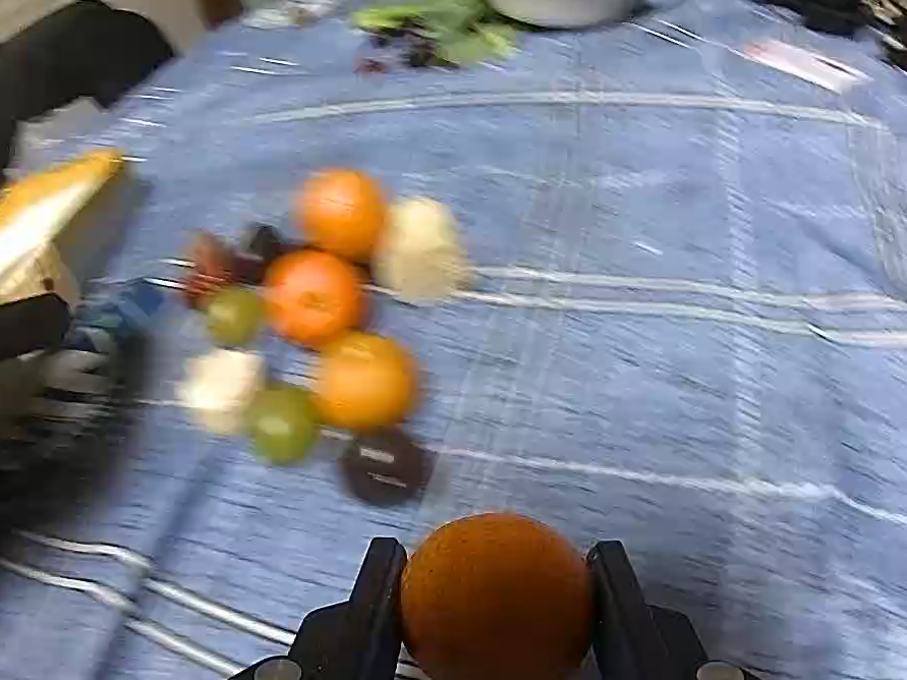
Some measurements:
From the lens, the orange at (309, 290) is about 21.5cm away.
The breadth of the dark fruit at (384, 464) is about 2.6cm.
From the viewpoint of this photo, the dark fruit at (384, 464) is 17.4cm away.
